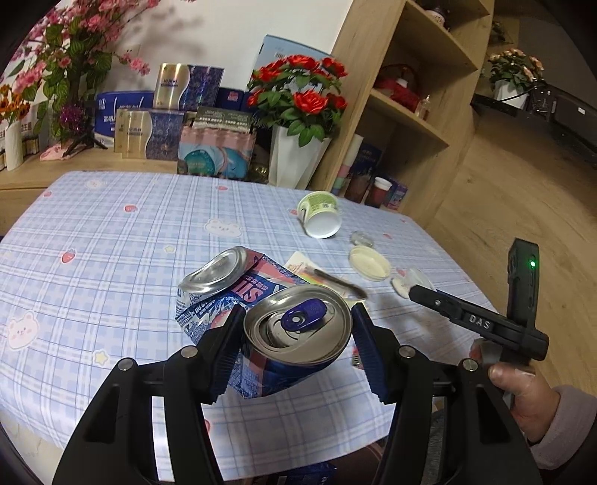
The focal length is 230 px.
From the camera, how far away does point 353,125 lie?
1.821 feet

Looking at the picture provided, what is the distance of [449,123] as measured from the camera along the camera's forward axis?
0.641m

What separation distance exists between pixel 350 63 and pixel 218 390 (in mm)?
835

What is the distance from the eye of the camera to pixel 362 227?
22.94 inches

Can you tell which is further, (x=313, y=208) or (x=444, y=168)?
(x=444, y=168)

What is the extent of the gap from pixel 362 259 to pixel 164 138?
0.674 meters

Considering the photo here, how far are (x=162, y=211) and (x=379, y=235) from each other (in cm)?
51.3

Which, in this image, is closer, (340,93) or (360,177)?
(340,93)

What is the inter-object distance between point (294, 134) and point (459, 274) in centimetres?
62.8

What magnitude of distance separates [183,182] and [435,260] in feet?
2.340

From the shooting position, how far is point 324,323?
0.105m

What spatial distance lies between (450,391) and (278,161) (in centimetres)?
65.2

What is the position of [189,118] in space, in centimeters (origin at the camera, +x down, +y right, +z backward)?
(-40.3, -33.3, -57.5)

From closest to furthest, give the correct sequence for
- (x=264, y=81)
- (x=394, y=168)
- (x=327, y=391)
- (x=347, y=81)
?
(x=327, y=391) → (x=264, y=81) → (x=347, y=81) → (x=394, y=168)

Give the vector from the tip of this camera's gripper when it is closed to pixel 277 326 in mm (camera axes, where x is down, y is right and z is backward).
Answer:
(2, -9, 27)

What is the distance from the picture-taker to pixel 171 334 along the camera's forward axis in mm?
205

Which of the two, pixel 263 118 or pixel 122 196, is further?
pixel 263 118

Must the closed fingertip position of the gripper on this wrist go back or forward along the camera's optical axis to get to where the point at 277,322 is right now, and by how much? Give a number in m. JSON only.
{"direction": "back", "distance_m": 0.025}

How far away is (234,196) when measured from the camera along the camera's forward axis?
19.47 inches

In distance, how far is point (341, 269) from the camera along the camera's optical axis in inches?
15.83

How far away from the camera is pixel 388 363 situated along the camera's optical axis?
7.3 centimetres

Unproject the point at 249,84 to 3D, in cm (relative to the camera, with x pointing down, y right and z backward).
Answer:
(-52.7, -15.5, -59.4)

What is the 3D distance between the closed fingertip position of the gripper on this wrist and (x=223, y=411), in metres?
0.136

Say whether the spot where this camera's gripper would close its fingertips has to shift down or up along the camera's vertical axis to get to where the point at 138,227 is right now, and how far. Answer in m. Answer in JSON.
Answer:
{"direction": "up", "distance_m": 0.069}

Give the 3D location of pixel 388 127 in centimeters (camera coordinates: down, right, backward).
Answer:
(-57.0, 43.4, -91.1)

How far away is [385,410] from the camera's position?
20.5cm

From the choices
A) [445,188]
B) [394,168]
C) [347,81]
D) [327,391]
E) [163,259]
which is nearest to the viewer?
[327,391]
